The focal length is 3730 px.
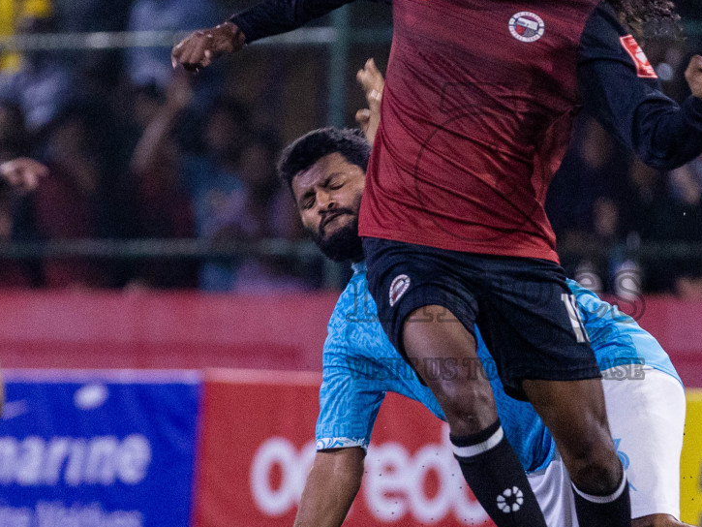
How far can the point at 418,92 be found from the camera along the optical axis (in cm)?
937

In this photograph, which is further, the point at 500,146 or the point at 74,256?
the point at 74,256

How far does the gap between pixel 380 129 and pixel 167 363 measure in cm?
1243

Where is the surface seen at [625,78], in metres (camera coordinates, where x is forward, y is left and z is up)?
(8.94, -0.66, 0.44)

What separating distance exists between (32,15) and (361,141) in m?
14.2

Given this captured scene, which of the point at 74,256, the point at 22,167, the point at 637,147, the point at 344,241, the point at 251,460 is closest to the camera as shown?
the point at 637,147

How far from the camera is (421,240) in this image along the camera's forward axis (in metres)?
9.09

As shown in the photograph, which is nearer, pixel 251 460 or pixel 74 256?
pixel 251 460

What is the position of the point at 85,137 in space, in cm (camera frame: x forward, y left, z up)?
(2367, 168, 80)

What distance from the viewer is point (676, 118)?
8335mm

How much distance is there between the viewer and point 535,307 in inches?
355

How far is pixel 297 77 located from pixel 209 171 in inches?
32.0

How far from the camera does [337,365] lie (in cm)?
1040

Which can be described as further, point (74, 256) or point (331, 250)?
point (74, 256)

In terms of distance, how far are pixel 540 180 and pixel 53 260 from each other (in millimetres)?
13962

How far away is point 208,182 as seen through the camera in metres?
23.1

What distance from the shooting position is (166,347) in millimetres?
21970

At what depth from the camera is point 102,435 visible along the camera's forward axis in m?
19.9

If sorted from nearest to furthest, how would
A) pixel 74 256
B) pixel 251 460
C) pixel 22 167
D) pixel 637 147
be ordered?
pixel 637 147
pixel 22 167
pixel 251 460
pixel 74 256

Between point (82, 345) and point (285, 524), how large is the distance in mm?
3853

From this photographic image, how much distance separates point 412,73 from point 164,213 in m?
13.6

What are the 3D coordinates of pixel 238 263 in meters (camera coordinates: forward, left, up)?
(22.43, 0.67, 0.00)

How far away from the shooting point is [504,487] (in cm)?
886
